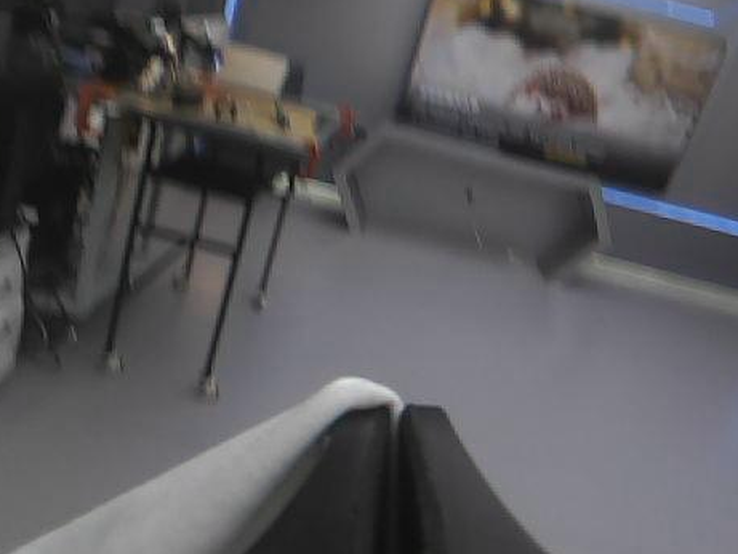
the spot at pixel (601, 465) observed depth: 286 centimeters
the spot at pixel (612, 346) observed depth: 421 centimeters
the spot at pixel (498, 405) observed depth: 313 centimeters
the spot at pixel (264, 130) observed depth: 260 centimeters
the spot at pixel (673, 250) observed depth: 562 centimeters
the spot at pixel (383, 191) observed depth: 555 centimeters
